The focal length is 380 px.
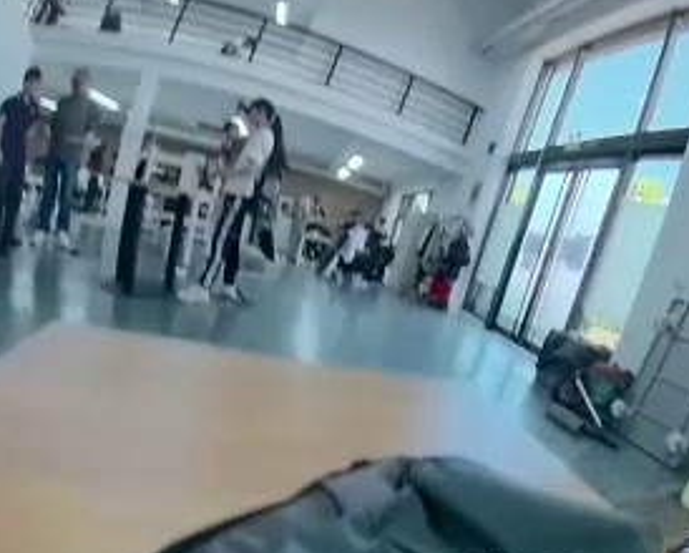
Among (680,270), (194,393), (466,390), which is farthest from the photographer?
(680,270)

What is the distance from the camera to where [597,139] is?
12.422 ft

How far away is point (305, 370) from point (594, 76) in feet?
18.218

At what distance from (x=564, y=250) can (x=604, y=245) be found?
652mm

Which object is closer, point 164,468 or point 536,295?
point 164,468

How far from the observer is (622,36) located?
383.0 centimetres

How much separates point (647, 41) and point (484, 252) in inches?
146.51

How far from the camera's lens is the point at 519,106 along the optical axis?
17.886 feet

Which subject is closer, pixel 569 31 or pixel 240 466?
pixel 240 466

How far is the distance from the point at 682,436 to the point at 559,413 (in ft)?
2.843

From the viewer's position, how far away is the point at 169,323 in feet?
8.406

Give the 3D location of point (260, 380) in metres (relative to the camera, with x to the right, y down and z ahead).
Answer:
(-0.173, 0.199, 0.770)

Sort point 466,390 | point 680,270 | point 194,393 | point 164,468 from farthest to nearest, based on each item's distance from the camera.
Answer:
point 680,270 → point 466,390 → point 194,393 → point 164,468

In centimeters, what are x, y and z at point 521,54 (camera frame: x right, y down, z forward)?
(262.5, -394.6, 578.5)

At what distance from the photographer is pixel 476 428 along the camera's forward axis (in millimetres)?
732

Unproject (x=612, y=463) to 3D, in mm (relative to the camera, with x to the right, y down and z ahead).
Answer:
(1521, 1084, 1643)

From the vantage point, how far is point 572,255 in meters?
3.841

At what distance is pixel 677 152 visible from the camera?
266.6cm

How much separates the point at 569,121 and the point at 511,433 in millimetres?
5166

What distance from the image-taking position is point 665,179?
110.17 inches

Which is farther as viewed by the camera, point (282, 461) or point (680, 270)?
point (680, 270)

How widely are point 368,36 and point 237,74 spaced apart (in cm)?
210.5

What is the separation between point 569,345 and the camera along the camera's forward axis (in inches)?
108.98
